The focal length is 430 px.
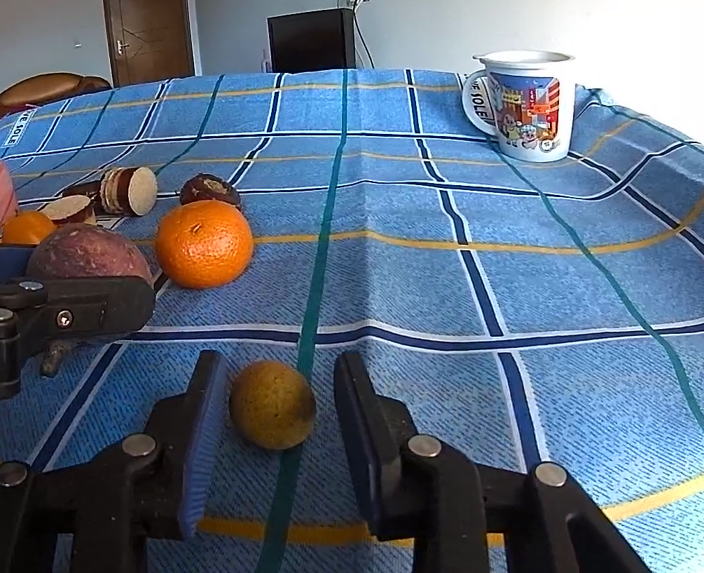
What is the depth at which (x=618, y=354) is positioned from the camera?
153 millimetres

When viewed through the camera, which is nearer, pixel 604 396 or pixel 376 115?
pixel 604 396

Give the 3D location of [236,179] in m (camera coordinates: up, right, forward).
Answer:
(0.083, -0.089, 0.320)

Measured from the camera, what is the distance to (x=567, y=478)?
0.068m

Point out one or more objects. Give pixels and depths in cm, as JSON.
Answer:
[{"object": "small yellow-brown fruit", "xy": [273, 405], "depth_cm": 10.7}]

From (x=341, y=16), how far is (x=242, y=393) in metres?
1.691

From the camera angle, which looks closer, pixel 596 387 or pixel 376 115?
pixel 596 387

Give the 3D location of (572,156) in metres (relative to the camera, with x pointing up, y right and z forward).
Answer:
(0.119, 0.221, 0.369)

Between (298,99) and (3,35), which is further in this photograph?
(3,35)

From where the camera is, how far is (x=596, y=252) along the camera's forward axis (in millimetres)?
224

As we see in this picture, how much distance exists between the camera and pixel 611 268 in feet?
0.687

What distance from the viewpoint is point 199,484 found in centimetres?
7.1

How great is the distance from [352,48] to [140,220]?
5.030 feet

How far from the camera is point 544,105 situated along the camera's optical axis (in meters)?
0.337

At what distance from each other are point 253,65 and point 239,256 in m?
3.092

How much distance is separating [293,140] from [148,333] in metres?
0.293

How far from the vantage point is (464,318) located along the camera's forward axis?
0.583ft

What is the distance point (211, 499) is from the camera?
0.104 metres
